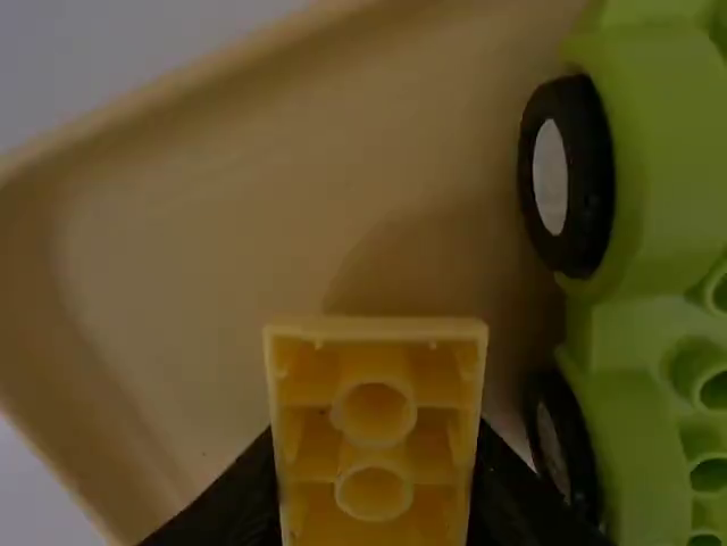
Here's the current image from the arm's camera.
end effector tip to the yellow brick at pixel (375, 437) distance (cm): 2.7
